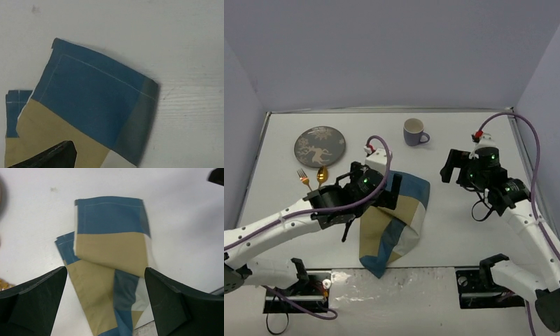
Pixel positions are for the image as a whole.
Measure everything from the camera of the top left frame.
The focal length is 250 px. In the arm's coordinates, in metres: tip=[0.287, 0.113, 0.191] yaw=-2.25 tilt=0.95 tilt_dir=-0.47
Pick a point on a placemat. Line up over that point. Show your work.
Placemat: at (90, 118)
Going straight down, the gripper lands at: (194, 136)
Gap right in the image ≈ -0.135 m
Gap up in the image ≈ 0.025 m
Image right, in the arm's axes = (cos(yaw), sin(yaw)) = (cos(-2.25), sin(-2.25)) = (-0.628, -0.778)
Image up, in the arm's axes = (-sin(yaw), cos(yaw)) = (0.778, -0.628)
Move = gap right × image right + gap up × image up = -0.135 × (-0.628, -0.778) + 0.025 × (0.778, -0.628) = (0.104, 0.089) m
New position = tip + move = (0.287, 0.113) + (0.104, 0.089) = (0.391, 0.202) m
Length of the move = √(0.104² + 0.089²) = 0.137 m
Lined up before the move (within 0.02 m)? 0.137 ≥ 0.02, so no
